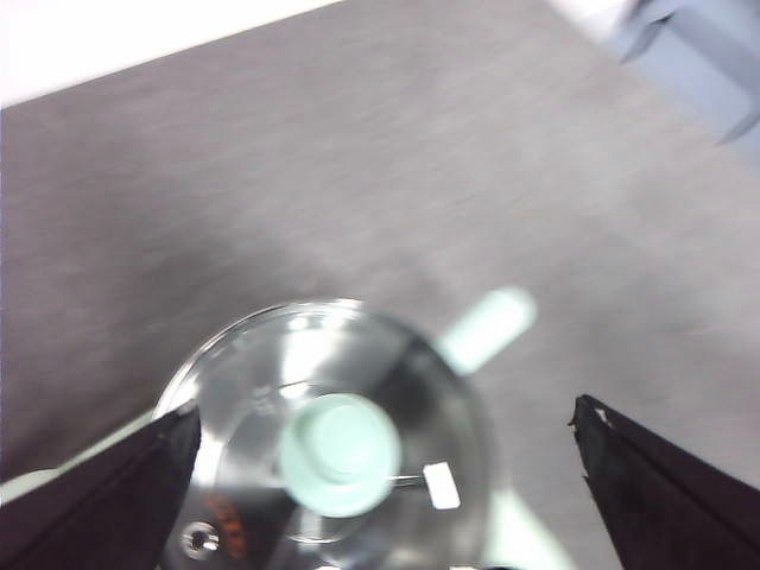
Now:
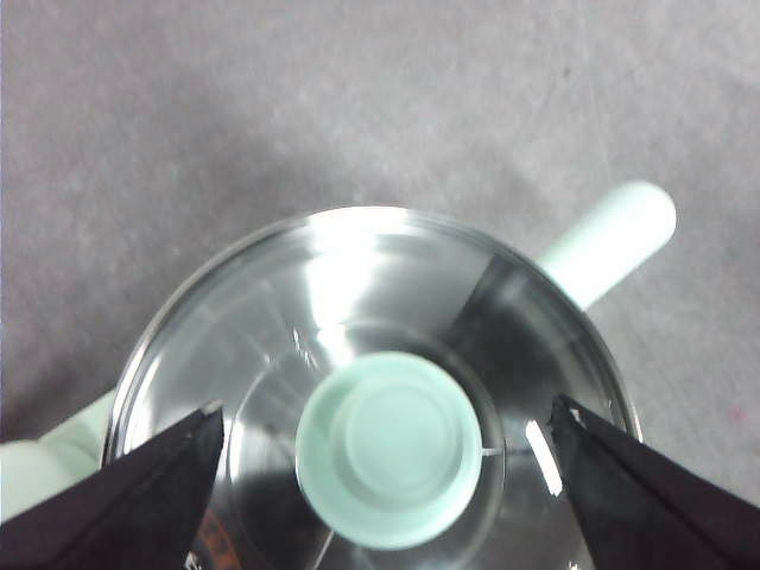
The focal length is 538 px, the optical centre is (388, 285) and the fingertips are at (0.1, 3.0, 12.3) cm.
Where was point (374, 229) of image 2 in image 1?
[330, 315]
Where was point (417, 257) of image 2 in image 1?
[358, 336]
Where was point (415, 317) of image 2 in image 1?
[353, 380]
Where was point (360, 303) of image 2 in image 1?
[318, 367]
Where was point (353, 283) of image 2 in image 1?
[314, 352]
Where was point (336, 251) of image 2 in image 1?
[304, 329]
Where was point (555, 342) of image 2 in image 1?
[446, 400]
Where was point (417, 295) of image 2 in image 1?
[356, 364]
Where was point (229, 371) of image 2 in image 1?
[225, 411]
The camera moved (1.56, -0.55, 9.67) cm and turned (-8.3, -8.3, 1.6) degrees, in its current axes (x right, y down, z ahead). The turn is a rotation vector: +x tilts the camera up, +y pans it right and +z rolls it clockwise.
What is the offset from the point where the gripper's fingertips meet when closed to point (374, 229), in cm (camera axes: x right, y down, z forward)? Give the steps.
In image 1: (330, 315)
Lens distortion: small
Corrected for the turn = (330, 315) rotated by (8.3, 8.3, -1.6) degrees = (408, 237)
Parallax in x = 408 - 374 = 34 px
Pixels from centre = 408 - 388 = 20 px
Depth = (focal length · move right - pixels from centre · move ahead) / parallax = (538 · 1.56 - 20 · 9.67) / 34 = (839.28 - 193.4) / 34 = 645.88 / 34 = 19.0 cm
Right of the camera = (x - centre x) · depth / focal length = (374 - 388) · 19.0 / 538 = -0.5 cm
Down from the camera = (y - centre y) · depth / focal length = (229 - 285) · 19.0 / 538 = -2.0 cm
Offset = (right, down, depth) - fingertips = (-0.5, -2.0, 19.0) - (0.1, 3.0, 12.3) = (-0.6, -5.0, 6.7) cm
Between the fingers? no
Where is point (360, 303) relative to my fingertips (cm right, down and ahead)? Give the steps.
In image 1: (318, 367)
Lens distortion: small
Corrected for the turn = (318, 367) rotated by (8.3, 8.3, -1.6) degrees = (398, 289)
Parallax in x = 398 - 360 = 38 px
Pixels from centre = 398 - 388 = 10 px
Depth = (focal length · move right - pixels from centre · move ahead) / parallax = (538 · 1.56 - 10 · 9.67) / 38 = (839.28 - 96.7) / 38 = 742.58 / 38 = 19.5 cm
Right of the camera = (x - centre x) · depth / focal length = (360 - 388) · 19.5 / 538 = -1.0 cm
Down from the camera = (y - centre y) · depth / focal length = (303 - 285) · 19.5 / 538 = 0.7 cm
Offset = (right, down, depth) - fingertips = (-1.0, 0.7, 19.5) - (0.1, 3.0, 12.3) = (-1.1, -2.3, 7.2) cm
Between the fingers? no
